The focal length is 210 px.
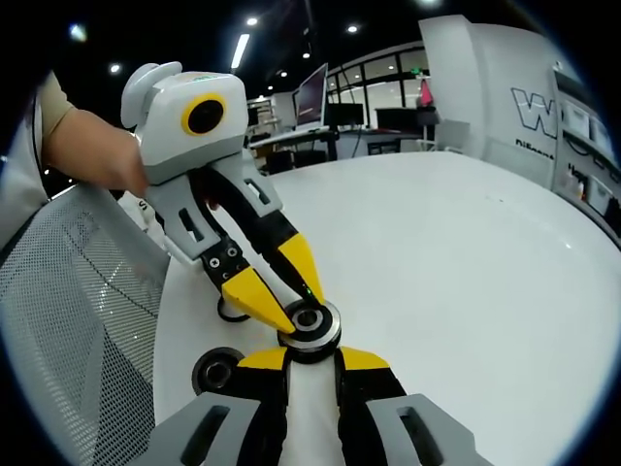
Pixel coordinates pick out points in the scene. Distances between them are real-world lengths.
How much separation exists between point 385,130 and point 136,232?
7.570 ft

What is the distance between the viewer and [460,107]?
130.8cm

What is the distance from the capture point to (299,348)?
0.371ft

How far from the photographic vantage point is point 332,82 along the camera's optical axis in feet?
11.014

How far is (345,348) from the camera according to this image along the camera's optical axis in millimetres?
101

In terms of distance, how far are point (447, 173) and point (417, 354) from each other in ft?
1.790

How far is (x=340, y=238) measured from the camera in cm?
24.0

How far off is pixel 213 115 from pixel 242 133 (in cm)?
2.5

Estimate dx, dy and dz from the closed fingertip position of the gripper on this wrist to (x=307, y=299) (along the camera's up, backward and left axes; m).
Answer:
(0.025, -0.011, 0.008)

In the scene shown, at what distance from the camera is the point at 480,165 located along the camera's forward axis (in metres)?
0.584

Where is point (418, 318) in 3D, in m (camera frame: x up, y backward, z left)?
(-0.055, -0.135, -0.080)

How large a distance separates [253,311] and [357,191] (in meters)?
0.314

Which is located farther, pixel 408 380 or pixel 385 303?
pixel 385 303

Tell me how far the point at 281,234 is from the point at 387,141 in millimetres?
2084

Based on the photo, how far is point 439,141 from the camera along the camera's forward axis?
1.735 meters

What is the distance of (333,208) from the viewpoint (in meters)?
0.313

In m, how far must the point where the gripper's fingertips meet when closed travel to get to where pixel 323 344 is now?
0.013

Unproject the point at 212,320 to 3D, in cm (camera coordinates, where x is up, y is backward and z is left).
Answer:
(-6.5, -15.5, 8.7)

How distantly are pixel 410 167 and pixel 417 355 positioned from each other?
21.38 inches

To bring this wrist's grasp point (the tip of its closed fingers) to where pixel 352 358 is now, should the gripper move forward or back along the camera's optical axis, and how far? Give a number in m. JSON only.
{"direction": "back", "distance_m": 0.035}

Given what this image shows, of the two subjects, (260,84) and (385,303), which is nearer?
(385,303)

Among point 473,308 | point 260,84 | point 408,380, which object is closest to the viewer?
point 408,380

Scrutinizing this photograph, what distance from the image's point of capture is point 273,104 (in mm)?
3937

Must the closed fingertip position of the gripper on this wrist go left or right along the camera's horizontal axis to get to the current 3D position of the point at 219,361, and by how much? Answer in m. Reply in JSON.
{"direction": "left", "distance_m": 0.062}

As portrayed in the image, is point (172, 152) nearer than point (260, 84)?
Yes

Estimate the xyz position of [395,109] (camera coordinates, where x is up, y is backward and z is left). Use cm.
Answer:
(197.3, -230.8, -118.3)

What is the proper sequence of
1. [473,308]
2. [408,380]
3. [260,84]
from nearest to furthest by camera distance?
[408,380] → [473,308] → [260,84]
